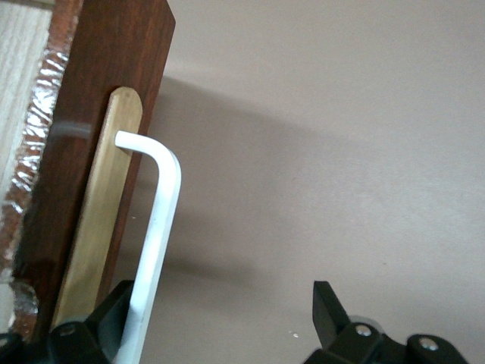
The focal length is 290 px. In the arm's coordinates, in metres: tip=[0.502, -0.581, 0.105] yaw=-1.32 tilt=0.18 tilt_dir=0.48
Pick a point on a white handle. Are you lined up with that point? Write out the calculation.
White handle: at (155, 243)
Where the gripper would land: (239, 261)
Gap right in the picture ≈ -0.025 m
Gap up in the picture ≈ 0.034 m
Picture right, in the arm's axes = (cos(yaw), sin(yaw)) = (cos(-1.32), sin(-1.32)) = (0.248, -0.969)
Picture up, in the arm's axes = (-sin(yaw), cos(yaw)) = (0.969, 0.248)
Move = gap right · picture right + gap up · picture up = -0.025 · (0.248, -0.969) + 0.034 · (0.969, 0.248) = (0.027, 0.033) m
New position = tip + move = (0.502, -0.581) + (0.027, 0.033) = (0.529, -0.548) m
Length of the move = √(0.027² + 0.033²) = 0.043 m
Lined up (within 0.02 m)? 0.043 ≥ 0.02, so no
